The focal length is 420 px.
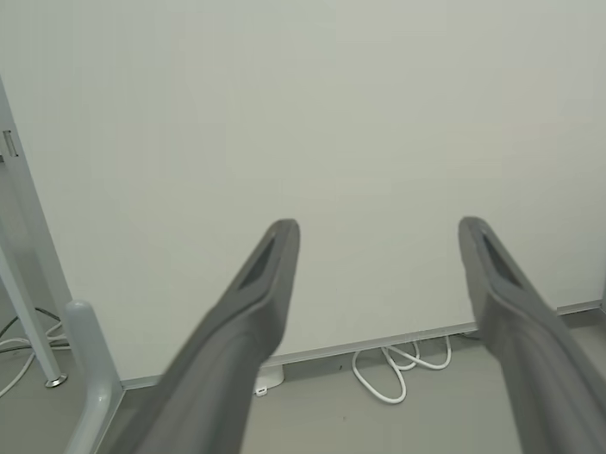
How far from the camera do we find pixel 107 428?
2.448 feet

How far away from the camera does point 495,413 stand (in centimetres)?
68.0

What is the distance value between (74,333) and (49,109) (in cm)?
35.0

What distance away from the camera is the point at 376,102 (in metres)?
0.606

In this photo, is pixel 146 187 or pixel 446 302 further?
pixel 446 302

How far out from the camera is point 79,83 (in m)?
0.601

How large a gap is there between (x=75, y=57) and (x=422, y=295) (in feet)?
2.077

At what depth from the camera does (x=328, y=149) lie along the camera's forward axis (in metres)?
0.636

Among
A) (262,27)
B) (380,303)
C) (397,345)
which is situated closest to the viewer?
(262,27)

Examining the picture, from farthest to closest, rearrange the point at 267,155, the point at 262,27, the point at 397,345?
the point at 397,345 > the point at 267,155 > the point at 262,27

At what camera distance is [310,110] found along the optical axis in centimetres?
61.2

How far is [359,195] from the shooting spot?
2.189 feet

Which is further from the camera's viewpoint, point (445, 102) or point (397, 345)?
point (397, 345)

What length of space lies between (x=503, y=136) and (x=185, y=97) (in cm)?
48.0

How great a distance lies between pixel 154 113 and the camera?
24.24 inches

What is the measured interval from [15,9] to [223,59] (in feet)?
0.820

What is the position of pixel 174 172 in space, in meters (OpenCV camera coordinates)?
(-0.181, -0.080, 0.651)

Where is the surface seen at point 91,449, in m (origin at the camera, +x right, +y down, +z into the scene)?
(-0.302, 0.323, 0.692)

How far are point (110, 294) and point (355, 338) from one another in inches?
16.06

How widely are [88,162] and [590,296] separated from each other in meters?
0.912

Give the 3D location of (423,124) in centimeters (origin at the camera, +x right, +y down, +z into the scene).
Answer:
(18.4, -15.8, 61.9)

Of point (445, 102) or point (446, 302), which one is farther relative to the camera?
point (446, 302)

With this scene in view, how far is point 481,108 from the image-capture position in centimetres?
60.7
